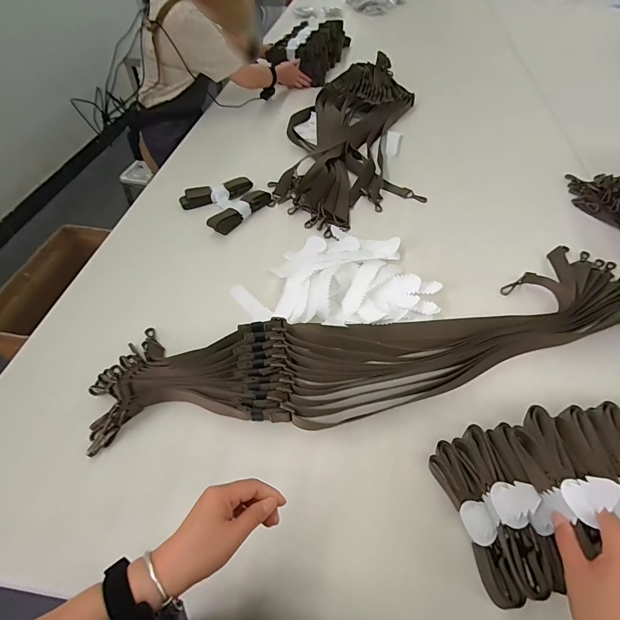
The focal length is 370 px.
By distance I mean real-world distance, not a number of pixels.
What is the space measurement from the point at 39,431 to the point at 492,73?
1.941 metres

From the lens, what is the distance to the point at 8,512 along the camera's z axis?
0.563 metres

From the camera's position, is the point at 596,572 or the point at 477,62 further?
the point at 477,62

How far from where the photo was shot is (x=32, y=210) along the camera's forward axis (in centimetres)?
219.5

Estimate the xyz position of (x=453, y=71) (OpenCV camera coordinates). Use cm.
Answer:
(61.4, -102.0, 158.1)

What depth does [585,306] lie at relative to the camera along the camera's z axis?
2.350 ft

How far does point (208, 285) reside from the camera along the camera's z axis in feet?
2.717

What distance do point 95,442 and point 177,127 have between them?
46.21 inches

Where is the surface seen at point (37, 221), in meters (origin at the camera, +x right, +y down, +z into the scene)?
(-1.680, -0.548, 2.276)

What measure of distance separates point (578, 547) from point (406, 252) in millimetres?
633

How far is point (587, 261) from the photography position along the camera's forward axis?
2.753ft

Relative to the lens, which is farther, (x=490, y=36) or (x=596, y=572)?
(x=490, y=36)

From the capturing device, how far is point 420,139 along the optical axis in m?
1.231

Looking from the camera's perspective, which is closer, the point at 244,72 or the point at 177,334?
the point at 177,334

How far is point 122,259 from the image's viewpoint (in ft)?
2.736

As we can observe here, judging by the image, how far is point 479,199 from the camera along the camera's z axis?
1.006 m

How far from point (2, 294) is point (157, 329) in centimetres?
51.8

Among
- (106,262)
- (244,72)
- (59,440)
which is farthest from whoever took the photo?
(244,72)

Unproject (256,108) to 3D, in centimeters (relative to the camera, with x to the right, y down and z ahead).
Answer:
(-20.4, -76.6, 140.1)

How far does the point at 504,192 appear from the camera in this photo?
102.1 centimetres

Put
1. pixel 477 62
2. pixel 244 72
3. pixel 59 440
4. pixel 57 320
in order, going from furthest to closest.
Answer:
pixel 477 62 > pixel 244 72 > pixel 57 320 > pixel 59 440

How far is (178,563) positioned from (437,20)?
2.736m

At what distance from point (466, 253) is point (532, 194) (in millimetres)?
339
